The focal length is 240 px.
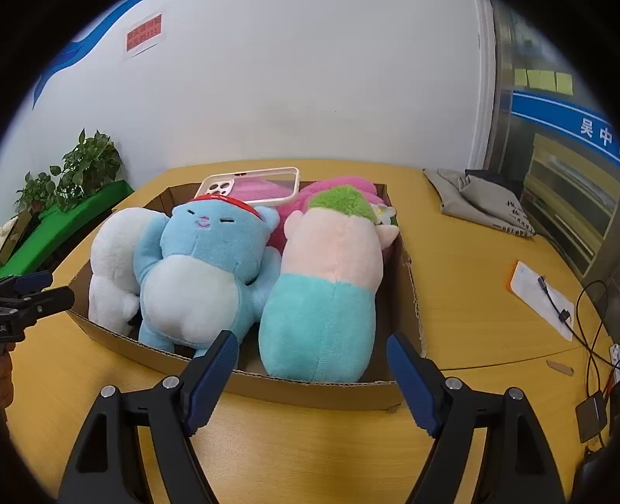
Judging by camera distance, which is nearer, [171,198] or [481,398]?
[481,398]

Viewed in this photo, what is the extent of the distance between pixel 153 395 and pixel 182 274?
0.169 metres

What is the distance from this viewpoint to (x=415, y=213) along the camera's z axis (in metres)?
0.577

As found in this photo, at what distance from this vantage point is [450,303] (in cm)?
33.8

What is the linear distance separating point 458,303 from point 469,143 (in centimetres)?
85.6

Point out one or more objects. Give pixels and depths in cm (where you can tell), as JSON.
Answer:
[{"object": "grey cloth bag", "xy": [485, 202], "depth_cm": 55.6}, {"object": "yellow table", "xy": [465, 252], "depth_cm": 45.1}, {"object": "cable", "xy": [544, 286]}]

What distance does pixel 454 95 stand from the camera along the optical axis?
0.691 meters

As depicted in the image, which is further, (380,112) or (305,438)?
(380,112)

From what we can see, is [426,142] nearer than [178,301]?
No

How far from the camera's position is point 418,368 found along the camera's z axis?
0.082 metres

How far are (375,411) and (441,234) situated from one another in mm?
430

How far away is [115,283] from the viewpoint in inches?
8.90

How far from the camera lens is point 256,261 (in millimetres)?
267

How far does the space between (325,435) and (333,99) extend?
0.976m

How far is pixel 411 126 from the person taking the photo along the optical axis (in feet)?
2.657

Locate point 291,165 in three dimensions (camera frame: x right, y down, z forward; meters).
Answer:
(-0.069, -0.327, 0.865)

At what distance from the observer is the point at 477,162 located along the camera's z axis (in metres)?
0.807

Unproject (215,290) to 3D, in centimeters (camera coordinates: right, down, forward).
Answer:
(-9.4, 3.7, 22.3)
